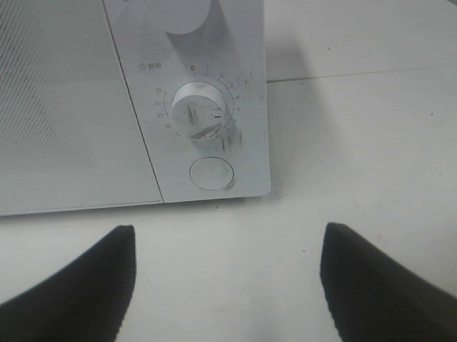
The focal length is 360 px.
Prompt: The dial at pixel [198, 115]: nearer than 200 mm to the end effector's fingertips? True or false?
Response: true

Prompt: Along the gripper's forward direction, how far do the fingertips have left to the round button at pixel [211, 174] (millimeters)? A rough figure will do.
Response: 167 mm

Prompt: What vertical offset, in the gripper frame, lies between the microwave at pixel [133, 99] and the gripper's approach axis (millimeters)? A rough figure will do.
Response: up 20 mm

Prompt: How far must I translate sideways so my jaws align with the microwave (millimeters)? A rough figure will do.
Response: left 64 mm

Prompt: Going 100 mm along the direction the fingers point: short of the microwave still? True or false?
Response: true

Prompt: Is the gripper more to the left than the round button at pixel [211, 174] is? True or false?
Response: false

